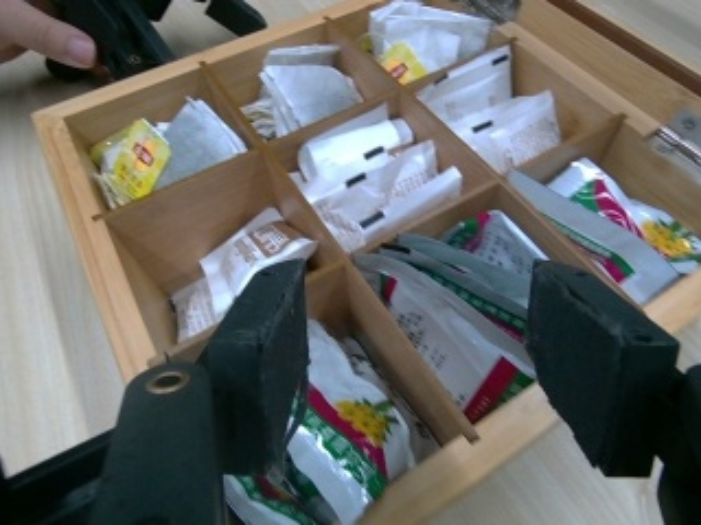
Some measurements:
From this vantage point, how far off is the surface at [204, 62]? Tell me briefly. Its depth is about 23.6 centimeters.
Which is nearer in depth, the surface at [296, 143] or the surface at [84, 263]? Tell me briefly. The surface at [84, 263] is nearer the lens.
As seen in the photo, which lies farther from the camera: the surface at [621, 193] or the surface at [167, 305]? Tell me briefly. That's the surface at [167, 305].
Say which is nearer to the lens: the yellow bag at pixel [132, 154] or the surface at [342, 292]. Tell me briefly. That's the surface at [342, 292].
